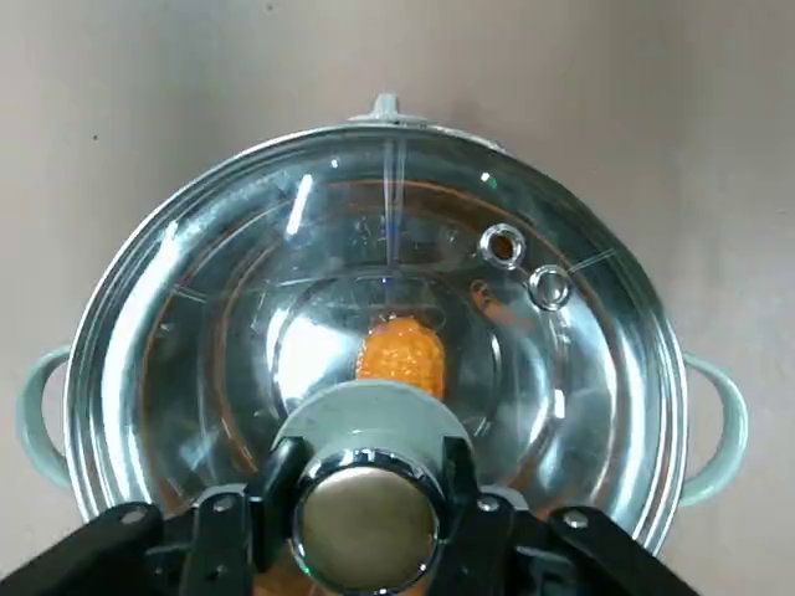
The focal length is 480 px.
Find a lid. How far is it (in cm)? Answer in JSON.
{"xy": [365, 248], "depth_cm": 19.3}
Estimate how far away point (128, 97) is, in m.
0.309
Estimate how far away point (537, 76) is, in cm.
30.5
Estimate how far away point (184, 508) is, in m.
0.192
